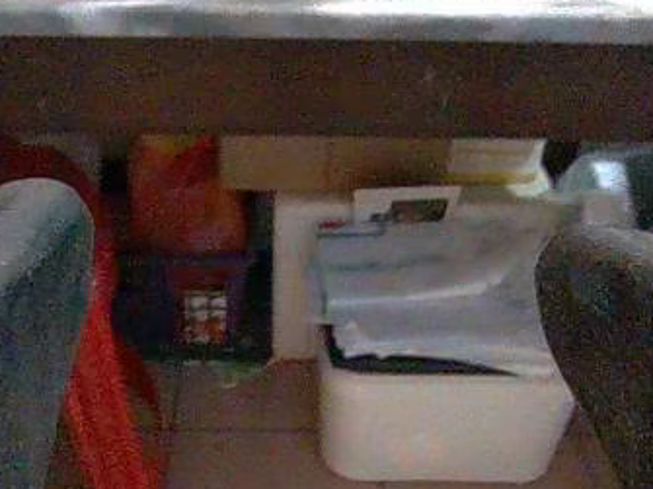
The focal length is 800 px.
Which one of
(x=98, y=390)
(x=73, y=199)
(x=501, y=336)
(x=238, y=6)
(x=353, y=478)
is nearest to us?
(x=73, y=199)

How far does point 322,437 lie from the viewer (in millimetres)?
1038

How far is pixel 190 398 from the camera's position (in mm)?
1179

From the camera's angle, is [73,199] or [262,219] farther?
[262,219]

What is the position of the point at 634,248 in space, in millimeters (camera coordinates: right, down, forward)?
(35, 0, 92)

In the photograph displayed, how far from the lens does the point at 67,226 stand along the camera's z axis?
0.091 m

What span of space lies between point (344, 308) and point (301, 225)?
185mm

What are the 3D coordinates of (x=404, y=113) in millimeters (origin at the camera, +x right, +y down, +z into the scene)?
(48, -82, 492)

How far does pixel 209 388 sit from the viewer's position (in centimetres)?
119.6

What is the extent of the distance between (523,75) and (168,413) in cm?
83.5

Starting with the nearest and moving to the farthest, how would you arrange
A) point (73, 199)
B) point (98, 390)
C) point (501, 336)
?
1. point (73, 199)
2. point (98, 390)
3. point (501, 336)

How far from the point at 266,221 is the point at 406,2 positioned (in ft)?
2.373

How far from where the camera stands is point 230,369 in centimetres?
123.2

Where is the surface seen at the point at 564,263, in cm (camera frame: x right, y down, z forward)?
(3.1, 0.2, 10.5)

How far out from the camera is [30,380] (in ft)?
0.258

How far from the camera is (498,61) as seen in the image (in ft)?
1.538

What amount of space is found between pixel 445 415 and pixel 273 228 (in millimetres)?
334

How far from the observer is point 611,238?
0.098 meters

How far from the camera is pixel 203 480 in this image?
1063 millimetres

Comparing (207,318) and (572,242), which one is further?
(207,318)

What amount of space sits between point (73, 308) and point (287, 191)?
38.74 inches

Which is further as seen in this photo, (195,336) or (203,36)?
(195,336)

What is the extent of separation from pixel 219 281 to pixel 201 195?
0.458 ft
